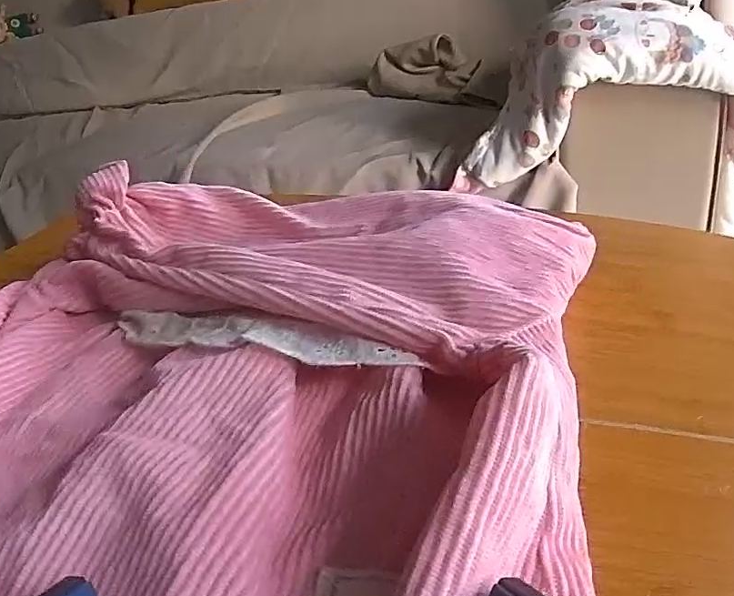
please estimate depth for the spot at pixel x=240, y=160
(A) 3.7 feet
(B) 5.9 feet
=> A
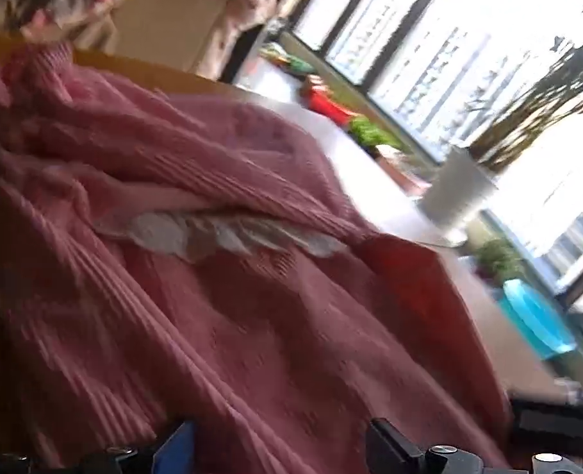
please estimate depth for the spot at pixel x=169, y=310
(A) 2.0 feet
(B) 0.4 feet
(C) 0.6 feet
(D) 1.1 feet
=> C
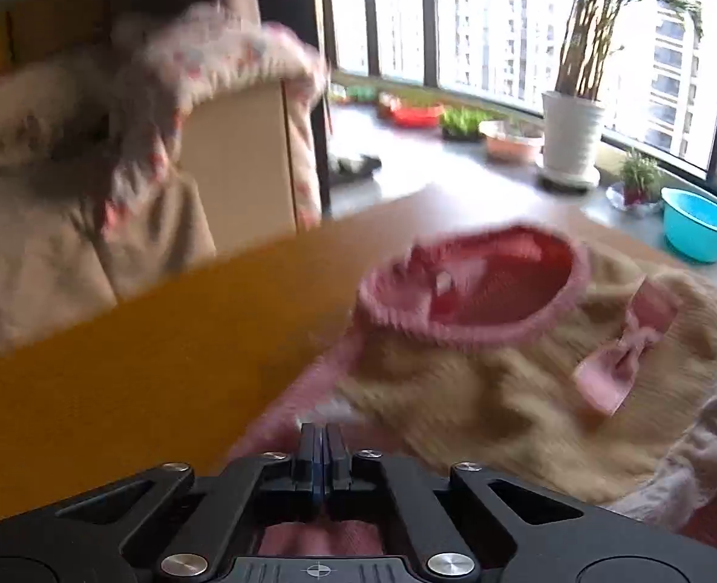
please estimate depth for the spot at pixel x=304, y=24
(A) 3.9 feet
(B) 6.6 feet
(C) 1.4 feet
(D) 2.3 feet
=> A
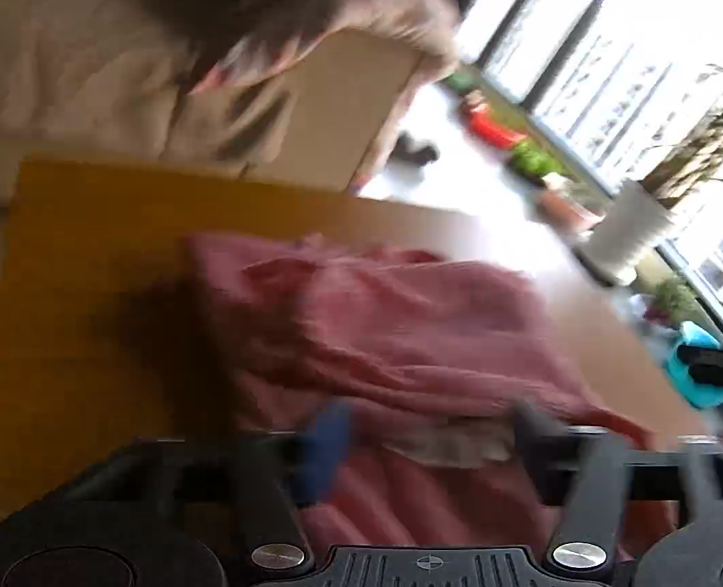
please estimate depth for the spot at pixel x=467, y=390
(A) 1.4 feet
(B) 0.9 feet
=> B
